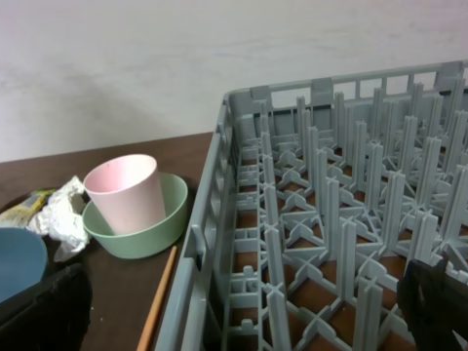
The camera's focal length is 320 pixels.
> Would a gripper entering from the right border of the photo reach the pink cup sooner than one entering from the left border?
No
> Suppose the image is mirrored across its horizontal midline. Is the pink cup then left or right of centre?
Left
